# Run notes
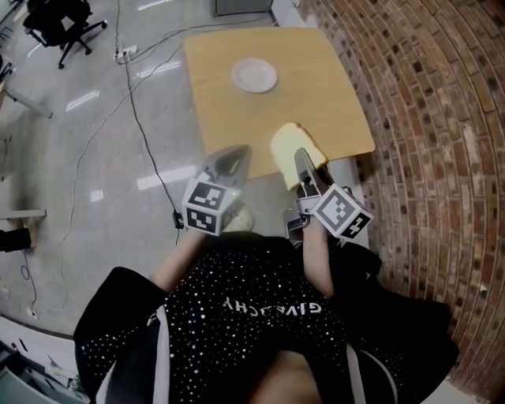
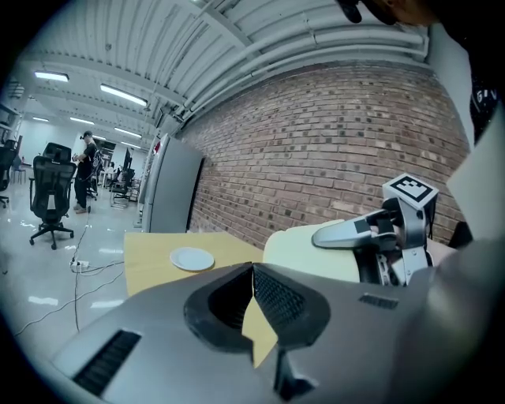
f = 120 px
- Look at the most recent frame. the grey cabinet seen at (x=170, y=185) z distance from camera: 1315mm
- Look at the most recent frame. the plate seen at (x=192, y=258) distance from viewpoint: 388mm
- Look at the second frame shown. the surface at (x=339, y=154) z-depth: 621mm
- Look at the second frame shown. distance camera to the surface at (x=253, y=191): 1002mm
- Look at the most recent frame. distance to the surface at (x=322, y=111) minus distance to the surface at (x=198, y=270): 366mm
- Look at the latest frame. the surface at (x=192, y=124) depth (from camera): 2381mm
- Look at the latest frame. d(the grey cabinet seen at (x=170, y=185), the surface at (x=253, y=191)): 1079mm
